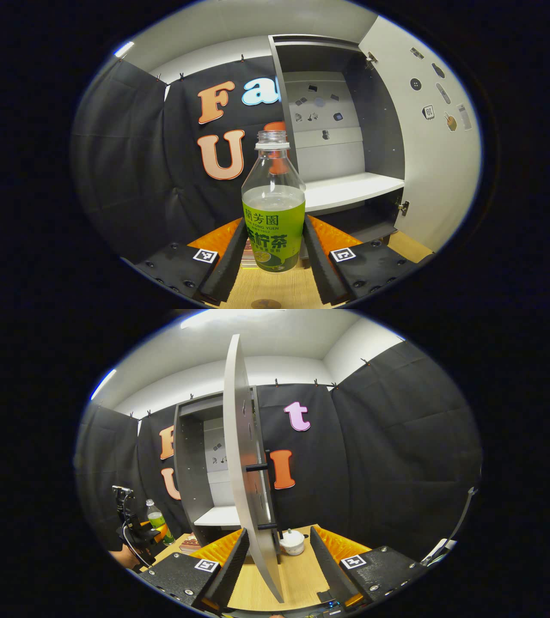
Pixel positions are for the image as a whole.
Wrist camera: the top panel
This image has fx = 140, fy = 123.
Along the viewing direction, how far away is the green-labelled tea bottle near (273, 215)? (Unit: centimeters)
9.4
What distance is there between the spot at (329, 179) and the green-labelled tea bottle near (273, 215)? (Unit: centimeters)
49.9
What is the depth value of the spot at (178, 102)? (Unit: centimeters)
76.9
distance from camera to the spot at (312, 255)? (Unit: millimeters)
75
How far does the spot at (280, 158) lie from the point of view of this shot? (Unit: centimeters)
11.3
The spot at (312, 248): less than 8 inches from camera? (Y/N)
Y.
